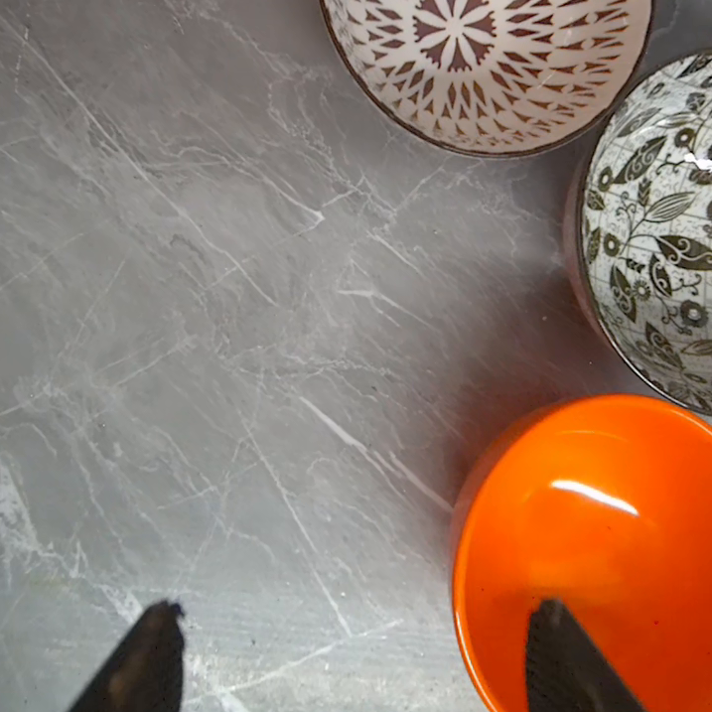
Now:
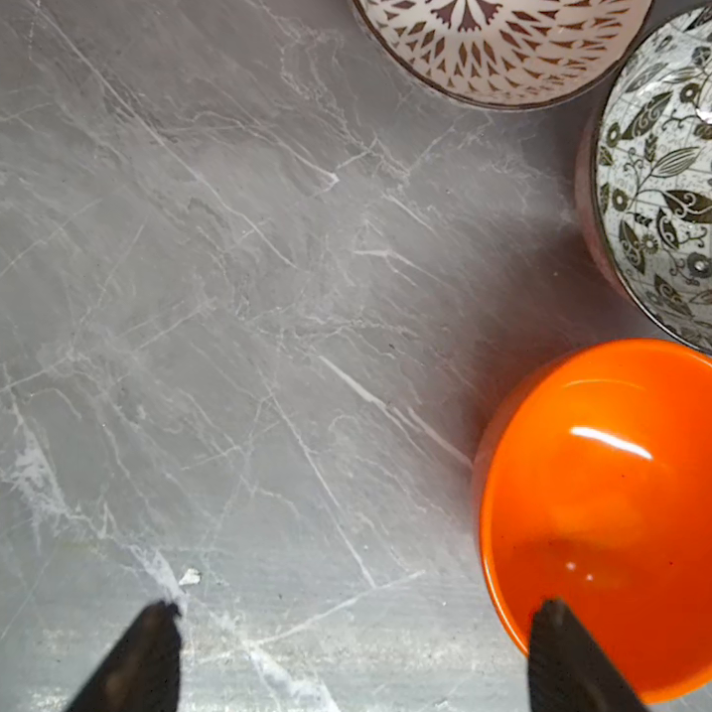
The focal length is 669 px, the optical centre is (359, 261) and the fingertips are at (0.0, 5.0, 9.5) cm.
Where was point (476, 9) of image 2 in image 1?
[467, 49]
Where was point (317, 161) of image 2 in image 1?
[302, 198]
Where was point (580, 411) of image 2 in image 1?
[563, 463]
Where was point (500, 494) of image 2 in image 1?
[477, 547]
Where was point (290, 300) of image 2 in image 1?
[271, 339]
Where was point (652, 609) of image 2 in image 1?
[636, 668]
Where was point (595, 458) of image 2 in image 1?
[577, 512]
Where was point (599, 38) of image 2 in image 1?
[589, 83]
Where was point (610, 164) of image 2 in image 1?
[601, 208]
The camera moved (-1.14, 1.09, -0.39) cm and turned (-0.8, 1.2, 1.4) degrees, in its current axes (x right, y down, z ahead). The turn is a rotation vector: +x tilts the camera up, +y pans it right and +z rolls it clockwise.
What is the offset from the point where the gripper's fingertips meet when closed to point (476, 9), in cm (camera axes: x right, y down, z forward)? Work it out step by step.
Match in image 1: (467, 49)
Lens distortion: small
Corrected for the turn = (467, 49) rotated by (0.8, -1.2, -1.4) degrees = (448, 37)
Shift in x = 448 − 476 = -28 px
Pixels from centre = 448 − 359 = 89 px
Depth = (focal length × move right − pixels from centre × move ahead) ÷ shift = (669 × (-1.14) − 89 × (-0.39)) ÷ (-28) = (-762.66 − (-34.71)) ÷ (-28) = -727.95 ÷ (-28) = 26.0 cm
Right of the camera ≈ 4.5 cm
Down from the camera ≈ -9.2 cm
Offset = (right, down, depth) − fingertips = (4.5, -9.2, 26.0) − (0.0, 5.0, 9.5) = (4.5, -14.2, 16.5) cm
Would closing now pinch that exact spot? no
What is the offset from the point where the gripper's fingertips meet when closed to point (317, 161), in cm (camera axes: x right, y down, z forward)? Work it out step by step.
Match in image 1: (302, 198)
Lens distortion: small
Corrected for the turn = (302, 198) rotated by (0.8, -1.2, -1.4) degrees = (286, 190)
Shift in x = 286 − 317 = -31 px
Pixels from centre = 286 − 359 = -73 px
Depth = (focal length × move right − pixels from centre × move ahead) ÷ shift = (669 × (-1.14) − (-73) × (-0.39)) ÷ (-31) = (-762.66 − 28.47) ÷ (-31) = -791.13 ÷ (-31) = 25.5 cm
Right of the camera ≈ -1.6 cm
Down from the camera ≈ -3.6 cm
Offset = (right, down, depth) − fingertips = (-1.6, -3.6, 25.5) − (0.0, 5.0, 9.5) = (-1.6, -8.6, 16.0) cm
Would closing now pinch that exact spot? no
